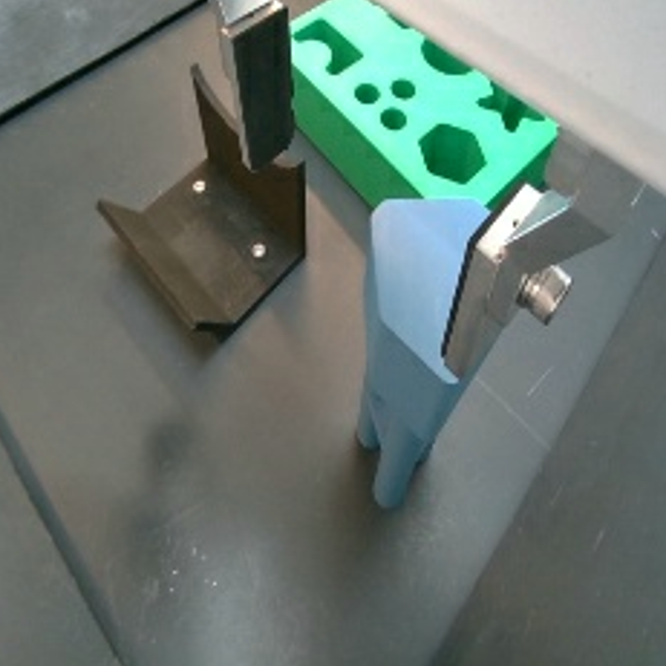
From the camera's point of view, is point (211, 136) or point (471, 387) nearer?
point (471, 387)

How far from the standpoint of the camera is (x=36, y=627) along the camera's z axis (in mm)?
230

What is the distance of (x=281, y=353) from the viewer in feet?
1.078

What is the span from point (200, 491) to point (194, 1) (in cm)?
42.5

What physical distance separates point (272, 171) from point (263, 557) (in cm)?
19.7

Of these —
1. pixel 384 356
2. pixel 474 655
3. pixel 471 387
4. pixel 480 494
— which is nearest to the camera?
pixel 384 356

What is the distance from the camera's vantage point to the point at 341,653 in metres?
0.253

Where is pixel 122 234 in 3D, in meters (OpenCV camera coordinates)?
(-0.152, -0.053, 0.322)

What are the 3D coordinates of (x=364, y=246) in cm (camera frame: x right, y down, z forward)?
(2.6, -5.4, 37.1)

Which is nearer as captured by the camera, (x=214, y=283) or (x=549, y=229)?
(x=549, y=229)

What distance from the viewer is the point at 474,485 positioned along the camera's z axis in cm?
29.2

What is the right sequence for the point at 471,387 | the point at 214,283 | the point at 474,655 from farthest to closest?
the point at 214,283, the point at 471,387, the point at 474,655

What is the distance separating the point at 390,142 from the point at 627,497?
237 millimetres

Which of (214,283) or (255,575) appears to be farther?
(214,283)

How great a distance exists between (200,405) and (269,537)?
8.4 cm

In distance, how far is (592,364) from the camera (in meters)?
0.331

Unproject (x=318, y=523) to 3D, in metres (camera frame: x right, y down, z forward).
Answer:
(-0.009, 0.089, 0.281)

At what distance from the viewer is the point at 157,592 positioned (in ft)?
0.862

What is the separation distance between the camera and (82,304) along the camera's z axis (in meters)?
0.341

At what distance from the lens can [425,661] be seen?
252 mm

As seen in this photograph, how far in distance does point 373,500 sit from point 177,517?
0.402 feet

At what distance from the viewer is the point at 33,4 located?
426 millimetres

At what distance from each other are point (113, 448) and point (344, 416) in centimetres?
15.4
